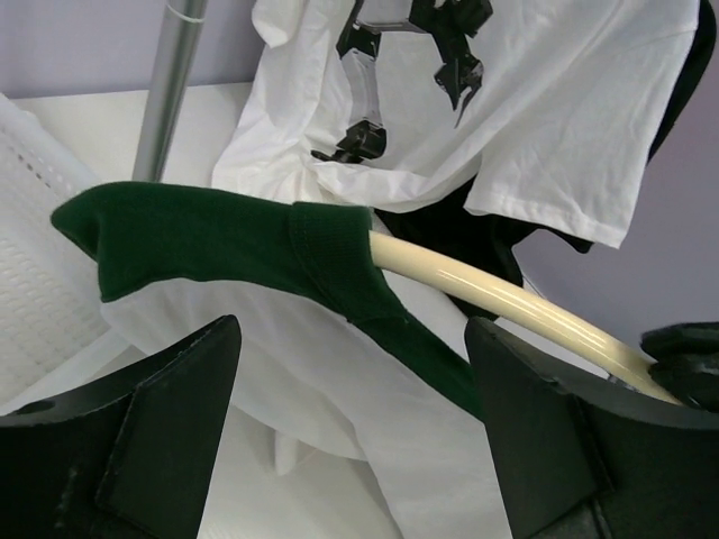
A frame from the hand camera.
**Camera distance of the green shoulder at <225, 241>?**
15.1 cm

**Seen from the camera, which is farther off, the spot at pixel <621, 486> or the spot at pixel <230, 378>?**
the spot at pixel <230, 378>

**Compared with the spot at pixel <263, 101>, is the spot at pixel <606, 252> farther from the camera?**
yes

**From where this photo was taken, how far away is the spot at pixel <210, 38>?**
58.6 cm

**Is the spot at pixel <465, 253> nearer the camera than the spot at pixel <15, 325> is?**
no

**Taking depth into account, what's the distance between the green shoulder at <225, 241> and the spot at pixel <263, 101>?**
51.7 cm

**Tell me the distance between the spot at pixel <210, 38> and the spot at pixel <606, 252>.**
67.3 cm

